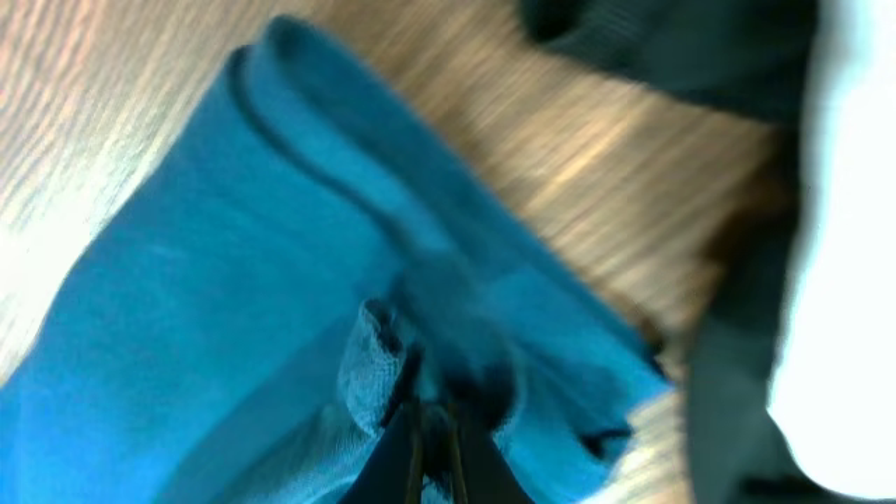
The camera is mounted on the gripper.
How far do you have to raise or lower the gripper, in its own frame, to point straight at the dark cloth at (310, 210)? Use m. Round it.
Move 0.04 metres up.
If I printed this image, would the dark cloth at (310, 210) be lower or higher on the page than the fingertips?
The dark cloth at (310, 210) is higher in the image.
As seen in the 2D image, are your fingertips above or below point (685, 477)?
The fingertips appear above point (685, 477) in the 2D image.
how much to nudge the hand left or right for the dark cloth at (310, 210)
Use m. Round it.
Maybe 0.03 metres to the left.
